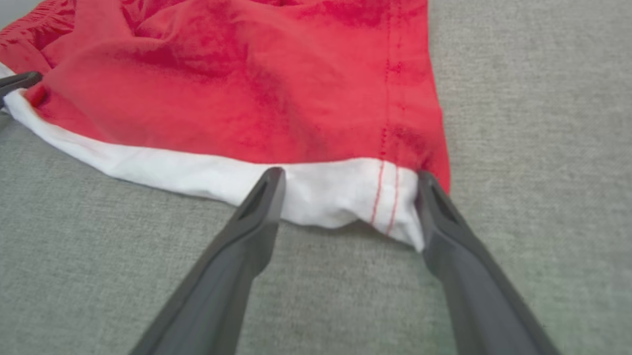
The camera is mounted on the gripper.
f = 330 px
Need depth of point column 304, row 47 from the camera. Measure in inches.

4.9 in

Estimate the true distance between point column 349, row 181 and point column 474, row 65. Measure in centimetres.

8.1 cm

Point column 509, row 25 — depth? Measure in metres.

0.134 m

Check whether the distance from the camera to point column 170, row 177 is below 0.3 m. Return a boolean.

True

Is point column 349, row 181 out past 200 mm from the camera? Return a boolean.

False

